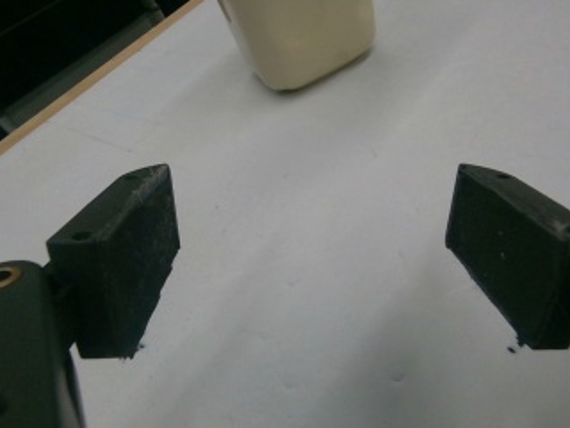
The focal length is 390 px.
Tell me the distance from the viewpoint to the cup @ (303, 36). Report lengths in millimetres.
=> Somewhere near 224 millimetres.
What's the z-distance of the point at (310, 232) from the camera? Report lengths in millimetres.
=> I'd estimate 172 millimetres.
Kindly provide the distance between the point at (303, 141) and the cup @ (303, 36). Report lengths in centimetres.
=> My estimate is 6.3 centimetres.
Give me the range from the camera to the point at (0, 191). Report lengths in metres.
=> Estimated at 0.301 metres.
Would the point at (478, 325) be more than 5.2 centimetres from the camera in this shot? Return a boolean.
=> true
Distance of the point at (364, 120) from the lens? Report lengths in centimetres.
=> Estimated at 21.2 centimetres.
